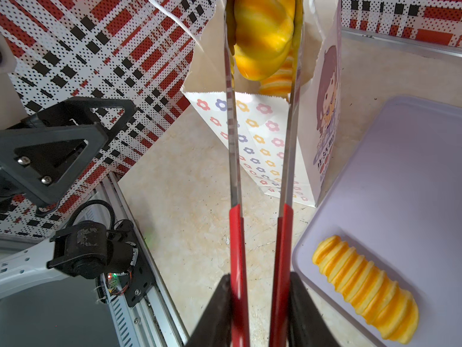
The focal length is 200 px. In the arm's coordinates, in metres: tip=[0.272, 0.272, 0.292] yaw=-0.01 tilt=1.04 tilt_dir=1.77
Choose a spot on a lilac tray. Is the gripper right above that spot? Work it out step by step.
Lilac tray: at (434, 199)
Where the gripper would land: (257, 290)
Offset right in the image ≈ 0.198 m
Offset up in the image ≈ 0.121 m
Image right, in the arm's axes = (cos(yaw), sin(yaw)) = (cos(-0.01), sin(-0.01)) = (1.000, -0.010)
Image up, in the arm's axes = (-sin(yaw), cos(yaw)) = (0.010, 1.000)
Move = offset right × image right + offset up × image up = 0.198 × (1.000, -0.010) + 0.121 × (0.010, 1.000) = (0.199, 0.119) m
Goal = tip + move = (0.272, 0.272) + (0.199, 0.119) = (0.471, 0.391) m
Length of the move = √(0.199² + 0.119²) = 0.232 m
Lined up (within 0.02 m)? 0.232 ≥ 0.02, so no
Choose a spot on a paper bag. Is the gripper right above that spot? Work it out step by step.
Paper bag: at (262, 111)
Where the gripper would land: (257, 290)
Offset right in the image ≈ -0.001 m
Offset up in the image ≈ 0.129 m
Image right, in the arm's axes = (cos(yaw), sin(yaw)) = (cos(-0.01), sin(-0.01)) = (1.000, -0.010)
Image up, in the arm's axes = (-sin(yaw), cos(yaw)) = (0.010, 1.000)
Move = offset right × image right + offset up × image up = -0.001 × (1.000, -0.010) + 0.129 × (0.010, 1.000) = (0.000, 0.129) m
Goal = tip + move = (0.272, 0.272) + (0.000, 0.129) = (0.272, 0.401) m
Length of the move = √(0.000² + 0.129²) = 0.129 m
Lined up (within 0.02 m)? 0.129 ≥ 0.02, so no
